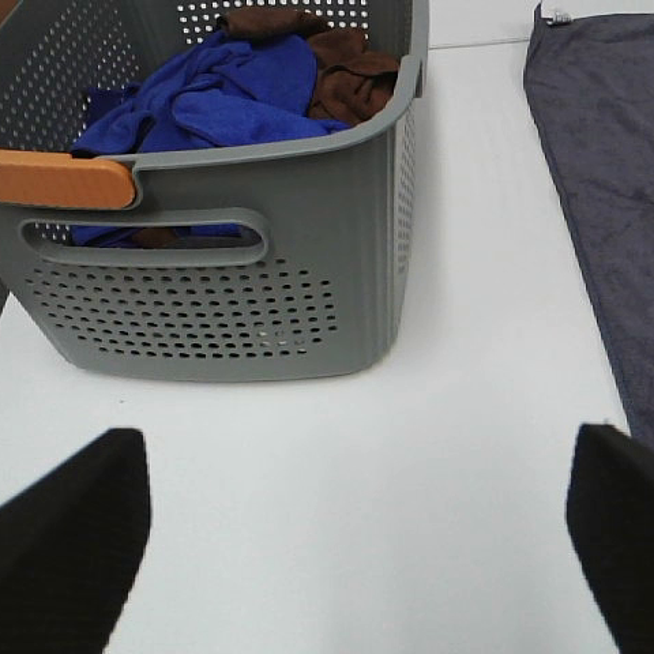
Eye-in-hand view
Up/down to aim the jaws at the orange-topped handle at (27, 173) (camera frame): up
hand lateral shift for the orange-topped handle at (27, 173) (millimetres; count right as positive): -139
